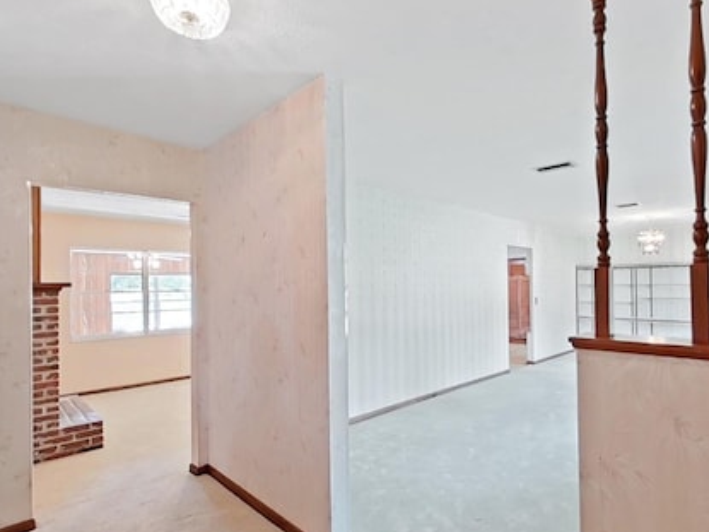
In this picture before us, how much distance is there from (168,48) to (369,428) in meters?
3.29

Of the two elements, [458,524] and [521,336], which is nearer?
[458,524]

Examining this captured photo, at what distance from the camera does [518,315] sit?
31.6 feet

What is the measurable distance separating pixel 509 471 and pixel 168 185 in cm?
307

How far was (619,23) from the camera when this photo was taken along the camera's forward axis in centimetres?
169

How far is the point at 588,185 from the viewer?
4.28m

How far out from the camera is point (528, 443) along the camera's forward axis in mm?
3490

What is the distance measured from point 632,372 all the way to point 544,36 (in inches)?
56.8

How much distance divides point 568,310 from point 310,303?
6944 millimetres

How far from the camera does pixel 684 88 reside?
2192 millimetres

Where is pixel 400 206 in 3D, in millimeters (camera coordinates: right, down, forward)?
(529, -631, 4803)

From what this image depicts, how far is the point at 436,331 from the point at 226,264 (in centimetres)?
290

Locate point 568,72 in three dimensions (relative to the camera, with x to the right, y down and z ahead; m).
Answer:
(1.04, -0.92, 2.09)

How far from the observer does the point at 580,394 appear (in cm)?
112

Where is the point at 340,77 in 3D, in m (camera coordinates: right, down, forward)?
(-0.05, -0.91, 2.22)

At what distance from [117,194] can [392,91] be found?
6.03ft

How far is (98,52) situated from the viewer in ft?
6.80

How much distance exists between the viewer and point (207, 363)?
3278mm

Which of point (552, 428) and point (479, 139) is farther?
point (552, 428)

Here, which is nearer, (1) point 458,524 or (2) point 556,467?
(1) point 458,524

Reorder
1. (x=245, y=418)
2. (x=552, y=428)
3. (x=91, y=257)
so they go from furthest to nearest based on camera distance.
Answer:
(x=91, y=257), (x=552, y=428), (x=245, y=418)

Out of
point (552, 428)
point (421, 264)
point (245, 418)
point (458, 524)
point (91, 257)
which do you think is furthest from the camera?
point (91, 257)

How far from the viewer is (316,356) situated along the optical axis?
218 centimetres
